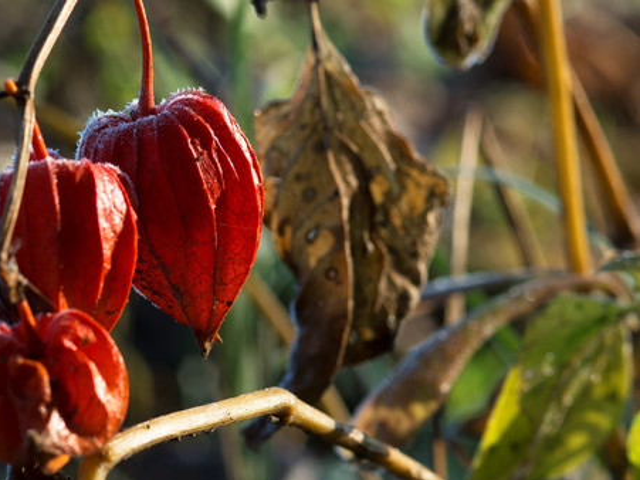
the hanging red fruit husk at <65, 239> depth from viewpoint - 29.1 cm
